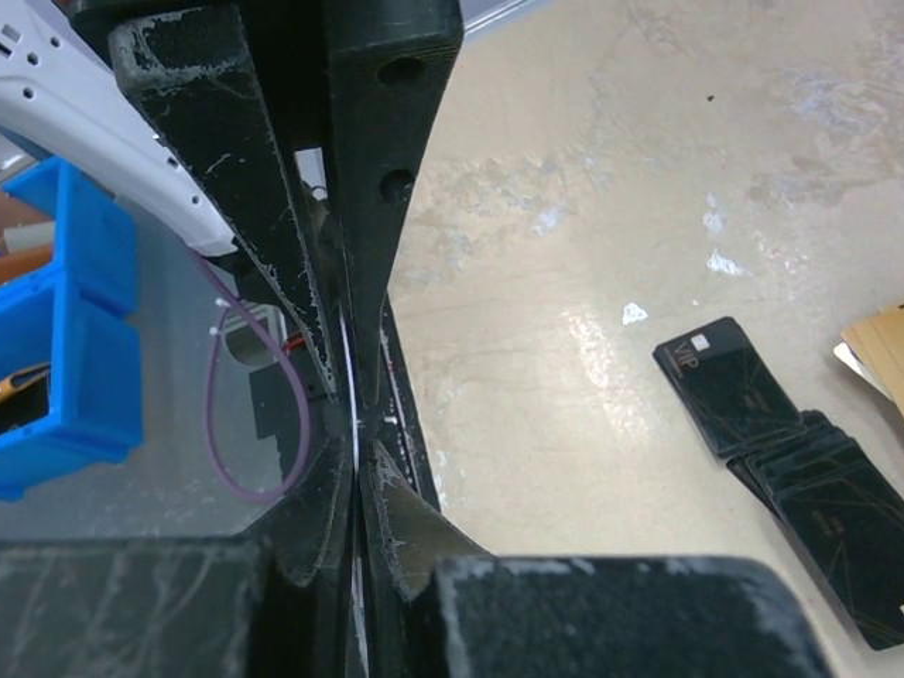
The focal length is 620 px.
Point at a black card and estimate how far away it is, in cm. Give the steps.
Location: (739, 406)
Endpoints: (693, 331), (763, 445)
Size in pixels = √((763 − 693)² + (445 − 331)²) = 134 px
Actual size ≈ 8.8 cm
Depth = focal length × actual size ÷ size in pixels = 620 × 8.8 ÷ 134 = 40.7 cm
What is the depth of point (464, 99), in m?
0.594
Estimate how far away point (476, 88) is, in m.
0.593
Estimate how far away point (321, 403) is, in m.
0.528
